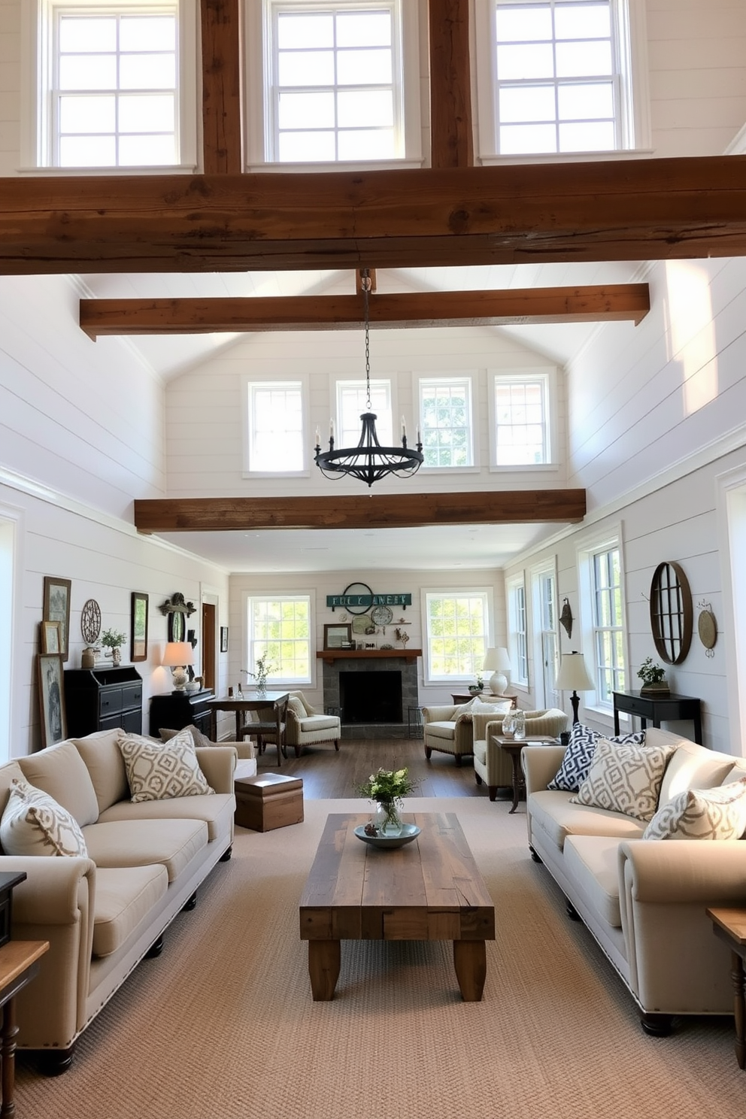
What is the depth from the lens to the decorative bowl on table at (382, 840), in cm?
373.2
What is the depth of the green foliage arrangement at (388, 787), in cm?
384.4
